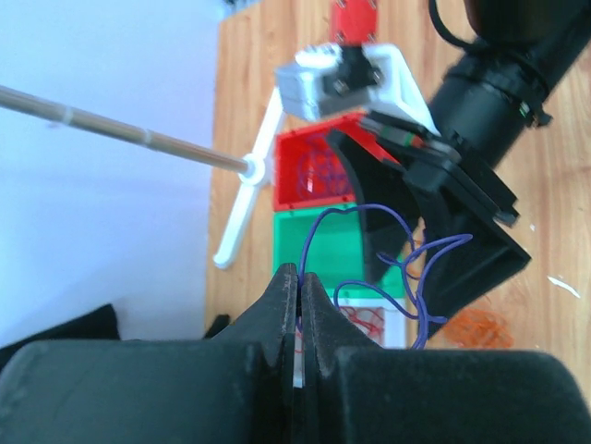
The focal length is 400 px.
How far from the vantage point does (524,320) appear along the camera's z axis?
449 mm

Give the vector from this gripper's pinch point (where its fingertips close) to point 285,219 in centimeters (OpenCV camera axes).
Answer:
(-1.6, -2.3, 44.5)

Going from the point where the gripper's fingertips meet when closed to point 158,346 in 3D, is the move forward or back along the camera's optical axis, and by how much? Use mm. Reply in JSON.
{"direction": "back", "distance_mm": 114}

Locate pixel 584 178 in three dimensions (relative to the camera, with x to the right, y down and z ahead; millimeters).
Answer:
(320, -47, 431)

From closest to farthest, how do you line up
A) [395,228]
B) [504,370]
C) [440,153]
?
[504,370] → [440,153] → [395,228]

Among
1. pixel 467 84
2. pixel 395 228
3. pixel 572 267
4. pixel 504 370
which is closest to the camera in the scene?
pixel 504 370

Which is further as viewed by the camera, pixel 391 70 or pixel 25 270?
pixel 25 270

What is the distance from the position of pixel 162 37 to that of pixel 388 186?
0.648 m

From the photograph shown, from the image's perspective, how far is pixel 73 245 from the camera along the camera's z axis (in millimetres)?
595

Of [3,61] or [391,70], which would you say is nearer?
[391,70]

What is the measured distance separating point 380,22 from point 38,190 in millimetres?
563

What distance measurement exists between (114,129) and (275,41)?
40.6 cm

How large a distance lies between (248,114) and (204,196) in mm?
184

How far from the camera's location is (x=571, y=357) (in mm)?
419

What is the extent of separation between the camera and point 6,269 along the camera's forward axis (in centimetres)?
52.5

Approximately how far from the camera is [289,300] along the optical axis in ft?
0.352

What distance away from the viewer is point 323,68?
17.9 centimetres

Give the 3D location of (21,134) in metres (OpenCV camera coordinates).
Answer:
(-0.378, -0.120, 0.552)

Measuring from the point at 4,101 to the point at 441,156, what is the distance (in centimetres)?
39.0

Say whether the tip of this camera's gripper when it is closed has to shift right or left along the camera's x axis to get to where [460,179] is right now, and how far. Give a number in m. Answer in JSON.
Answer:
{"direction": "right", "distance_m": 0.076}

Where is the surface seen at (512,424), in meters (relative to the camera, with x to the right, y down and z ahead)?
(0.017, 0.016, 0.030)

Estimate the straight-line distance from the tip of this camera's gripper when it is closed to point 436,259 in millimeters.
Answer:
105

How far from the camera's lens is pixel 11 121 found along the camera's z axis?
54.2 cm

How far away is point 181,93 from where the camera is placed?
0.774 metres

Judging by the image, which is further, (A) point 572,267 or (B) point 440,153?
(A) point 572,267

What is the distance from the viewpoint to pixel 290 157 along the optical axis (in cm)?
62.2

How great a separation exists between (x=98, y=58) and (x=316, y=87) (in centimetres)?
60.4
